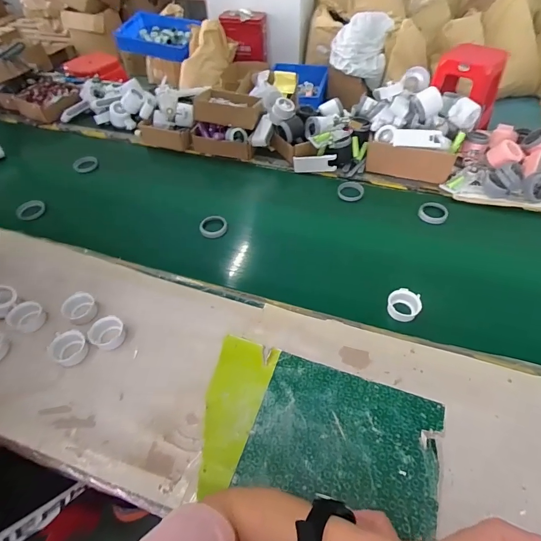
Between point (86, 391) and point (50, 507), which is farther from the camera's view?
point (50, 507)

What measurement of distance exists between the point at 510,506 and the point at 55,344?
0.67 m

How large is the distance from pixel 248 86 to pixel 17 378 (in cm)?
175.7

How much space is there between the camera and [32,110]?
1.12m

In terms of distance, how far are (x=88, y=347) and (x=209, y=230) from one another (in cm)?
33.9

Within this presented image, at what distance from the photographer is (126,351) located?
0.59 meters

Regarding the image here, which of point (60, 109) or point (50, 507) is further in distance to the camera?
point (60, 109)

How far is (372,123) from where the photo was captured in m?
0.87

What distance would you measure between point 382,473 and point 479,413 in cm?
17.2

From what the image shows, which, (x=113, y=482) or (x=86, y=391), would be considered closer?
(x=113, y=482)

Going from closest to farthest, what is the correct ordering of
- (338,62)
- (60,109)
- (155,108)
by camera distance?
1. (155,108)
2. (60,109)
3. (338,62)

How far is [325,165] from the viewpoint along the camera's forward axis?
88.9 cm

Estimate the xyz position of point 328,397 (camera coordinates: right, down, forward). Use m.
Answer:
(0.086, 0.187, 0.532)

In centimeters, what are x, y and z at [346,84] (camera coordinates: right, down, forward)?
(49.6, -121.3, 234.8)

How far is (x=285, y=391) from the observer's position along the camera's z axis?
1.769 ft

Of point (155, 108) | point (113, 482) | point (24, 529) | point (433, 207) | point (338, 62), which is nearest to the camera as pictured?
point (113, 482)

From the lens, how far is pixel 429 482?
454 millimetres

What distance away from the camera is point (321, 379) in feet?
1.80

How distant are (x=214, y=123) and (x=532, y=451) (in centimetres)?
93.1

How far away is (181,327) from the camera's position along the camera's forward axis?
61.5 centimetres

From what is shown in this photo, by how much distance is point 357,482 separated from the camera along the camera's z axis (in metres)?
0.46

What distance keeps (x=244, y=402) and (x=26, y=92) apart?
1.25 m

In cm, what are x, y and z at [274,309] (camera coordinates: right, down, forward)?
(0.8, 6.9, 63.4)
